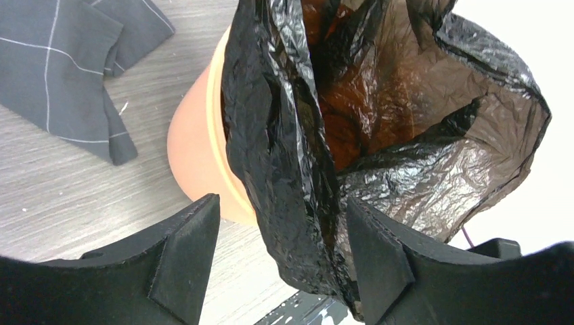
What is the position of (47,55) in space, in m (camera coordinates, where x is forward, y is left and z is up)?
(0.324, 0.269, 0.122)

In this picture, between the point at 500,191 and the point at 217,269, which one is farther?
the point at 217,269

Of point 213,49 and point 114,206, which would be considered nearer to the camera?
point 114,206

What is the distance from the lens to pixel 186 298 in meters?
0.099

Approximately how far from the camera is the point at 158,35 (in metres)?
0.419

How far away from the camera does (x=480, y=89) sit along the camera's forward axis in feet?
0.831

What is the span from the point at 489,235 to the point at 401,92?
26.46 inches

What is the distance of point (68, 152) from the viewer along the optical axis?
0.353 m

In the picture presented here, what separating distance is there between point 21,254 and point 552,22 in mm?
911

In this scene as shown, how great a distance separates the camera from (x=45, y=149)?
1.121 feet

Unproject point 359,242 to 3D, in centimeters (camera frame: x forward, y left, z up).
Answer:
(11.9, -3.0, -3.2)

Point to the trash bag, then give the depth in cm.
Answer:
(406, 122), 32.6 cm

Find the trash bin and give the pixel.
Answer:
(196, 149)

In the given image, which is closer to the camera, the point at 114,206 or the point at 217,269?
the point at 114,206

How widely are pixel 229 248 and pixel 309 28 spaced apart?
1.091 ft

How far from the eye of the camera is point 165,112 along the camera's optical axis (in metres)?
0.421

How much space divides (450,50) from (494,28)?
539 millimetres

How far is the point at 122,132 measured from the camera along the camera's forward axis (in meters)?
0.383

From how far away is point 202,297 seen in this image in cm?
11.8
